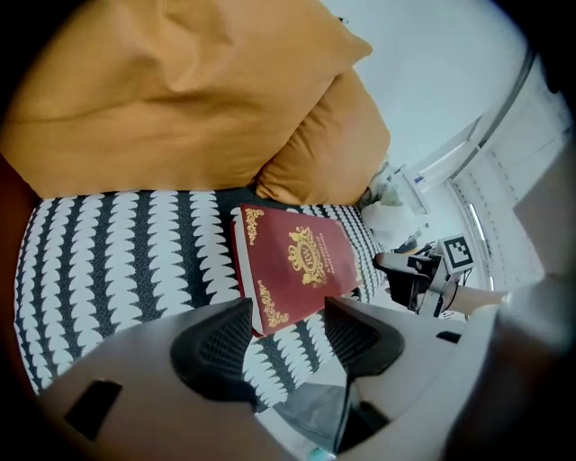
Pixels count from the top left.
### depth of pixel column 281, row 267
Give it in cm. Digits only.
17.9

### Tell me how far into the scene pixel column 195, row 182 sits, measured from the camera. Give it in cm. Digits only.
18.7

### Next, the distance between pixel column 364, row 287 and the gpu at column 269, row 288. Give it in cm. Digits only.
not in view

